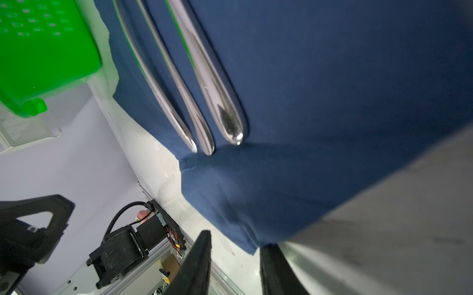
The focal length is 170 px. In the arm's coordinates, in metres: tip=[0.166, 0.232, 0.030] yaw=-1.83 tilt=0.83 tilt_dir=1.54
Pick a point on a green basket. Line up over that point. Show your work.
Green basket: pixel (50, 56)
Spot straight below the gripper: (238, 230)
Error right in the picture ~ -0.244 m
Error up in the picture ~ 0.059 m
Picture right, in the arm's axes = (cos(yaw), sin(yaw)) = (cos(-1.83), sin(-1.83)) = (-0.256, -0.967)
Picture up, in the arm's axes = (-sin(yaw), cos(yaw)) = (0.967, -0.256)
Move = error right * picture right + error up * picture up = -0.244 * (-0.256, -0.967) + 0.059 * (0.967, -0.256) = (0.120, 0.221) m
Goal = tip + move = (0.166, 0.232) + (0.120, 0.221) = (0.286, 0.453) m
Distance to move = sqrt(0.120**2 + 0.221**2) = 0.251 m
Lined up already (within 0.02 m)? 0.251 >= 0.02, so no
